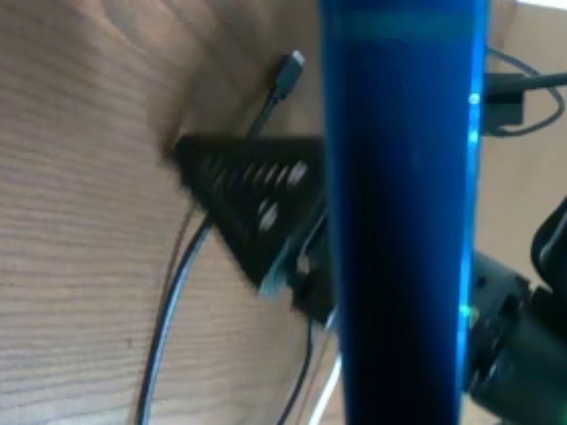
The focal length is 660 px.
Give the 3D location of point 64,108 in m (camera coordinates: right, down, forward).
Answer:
(-0.072, -0.034, 0.242)

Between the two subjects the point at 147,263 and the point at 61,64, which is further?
the point at 147,263

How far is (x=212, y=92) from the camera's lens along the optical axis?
318 mm

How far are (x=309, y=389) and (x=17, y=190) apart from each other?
0.37 meters

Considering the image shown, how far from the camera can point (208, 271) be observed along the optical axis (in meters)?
0.36

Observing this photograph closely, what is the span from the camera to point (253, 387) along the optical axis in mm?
449

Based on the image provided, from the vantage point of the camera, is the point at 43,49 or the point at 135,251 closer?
the point at 43,49

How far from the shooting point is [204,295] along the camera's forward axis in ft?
1.18

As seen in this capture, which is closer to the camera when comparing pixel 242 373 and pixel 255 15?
pixel 255 15

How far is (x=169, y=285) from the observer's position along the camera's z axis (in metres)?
0.33

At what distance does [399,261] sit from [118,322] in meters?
0.26

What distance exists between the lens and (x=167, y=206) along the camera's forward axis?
0.31 metres

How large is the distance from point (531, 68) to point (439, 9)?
3.079ft

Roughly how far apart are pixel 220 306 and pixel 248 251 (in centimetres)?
13.4

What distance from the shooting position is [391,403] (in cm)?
5.7

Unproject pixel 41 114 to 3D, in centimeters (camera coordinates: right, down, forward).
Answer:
(-7.6, -3.1, 23.4)

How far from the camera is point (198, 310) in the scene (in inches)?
14.08
